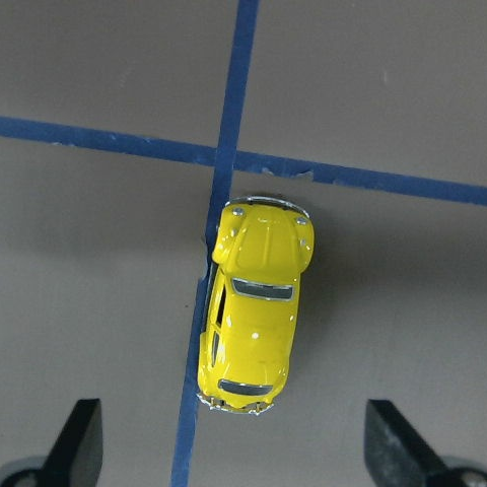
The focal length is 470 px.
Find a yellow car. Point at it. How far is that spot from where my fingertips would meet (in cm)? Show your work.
Where the fingertips would meet: at (231, 414), depth ≈ 16.0 cm
Yellow car: at (263, 253), depth ≈ 22.1 cm
Forward = object depth - fingertip depth = 22.1 - 16.0 = 6.1 cm
Right of the fingertips ≈ 2.0 cm
Down from the fingertips ≈ -5.4 cm
Distance = √(forward² + right² + down²) = √(6.1² + 2.0² + (-5.4)²) = 8.4 cm
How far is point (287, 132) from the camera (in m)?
0.239
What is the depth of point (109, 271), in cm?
24.9
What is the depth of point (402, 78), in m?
0.236
